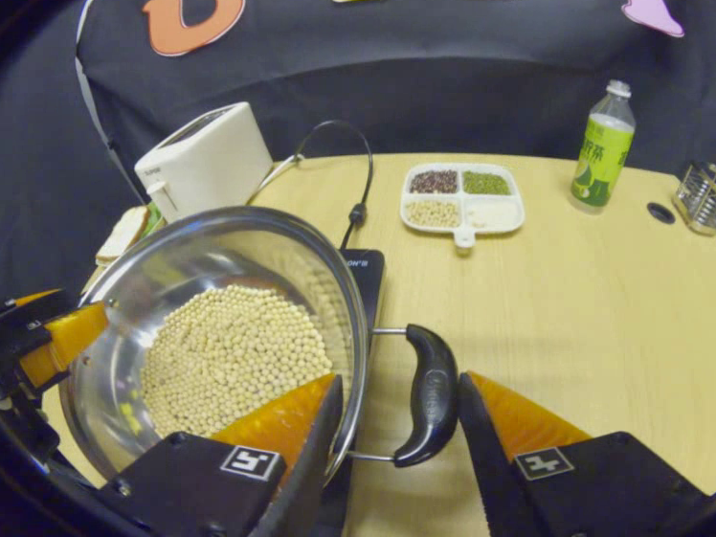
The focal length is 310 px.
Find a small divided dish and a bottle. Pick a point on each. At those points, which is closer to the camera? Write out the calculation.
Small divided dish: pixel (486, 213), depth ≈ 37.1 cm
Bottle: pixel (610, 121), depth ≈ 26.8 cm
Depths: 26.8 < 37.1
Closer to the camera: bottle
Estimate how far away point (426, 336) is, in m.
0.153
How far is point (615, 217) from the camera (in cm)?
36.8
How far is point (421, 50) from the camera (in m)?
0.441
